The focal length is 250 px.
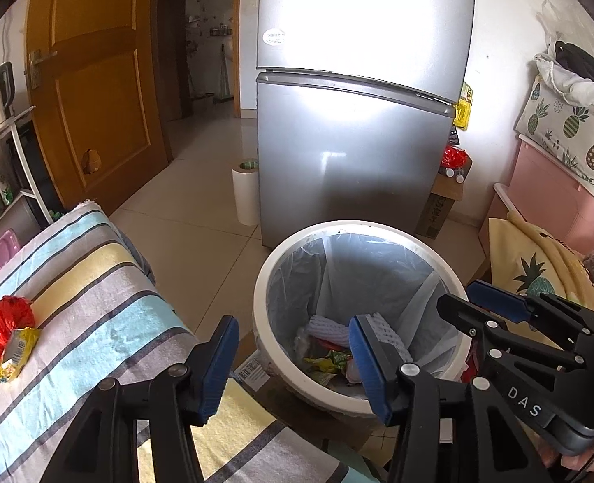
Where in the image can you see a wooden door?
(92, 103)

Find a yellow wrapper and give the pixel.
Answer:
(22, 352)

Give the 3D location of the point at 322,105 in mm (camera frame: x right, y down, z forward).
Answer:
(59, -312, 519)

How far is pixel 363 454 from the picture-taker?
417 millimetres

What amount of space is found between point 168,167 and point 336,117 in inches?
51.82

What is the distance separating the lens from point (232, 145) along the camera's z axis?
1717 mm

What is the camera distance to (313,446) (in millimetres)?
120

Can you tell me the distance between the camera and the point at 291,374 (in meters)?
0.184

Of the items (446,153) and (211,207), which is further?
(211,207)

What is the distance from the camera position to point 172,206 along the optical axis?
3.719ft

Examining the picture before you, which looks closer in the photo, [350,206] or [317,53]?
[317,53]

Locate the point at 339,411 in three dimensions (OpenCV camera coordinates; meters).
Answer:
(0.034, 0.135, 0.167)

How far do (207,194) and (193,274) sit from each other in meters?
0.514

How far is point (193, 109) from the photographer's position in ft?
8.279

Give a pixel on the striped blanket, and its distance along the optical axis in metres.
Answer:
[92, 296], 0.177 metres

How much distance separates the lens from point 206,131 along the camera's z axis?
6.532 feet

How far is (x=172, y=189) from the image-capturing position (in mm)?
1248

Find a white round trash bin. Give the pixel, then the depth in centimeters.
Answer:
(364, 230), 33.1 centimeters

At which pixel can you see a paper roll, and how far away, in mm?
(246,193), 933 mm

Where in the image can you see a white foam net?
(329, 329)

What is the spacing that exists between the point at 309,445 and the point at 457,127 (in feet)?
3.823

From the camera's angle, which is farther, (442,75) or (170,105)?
(170,105)

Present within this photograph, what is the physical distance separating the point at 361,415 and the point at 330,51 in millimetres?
617
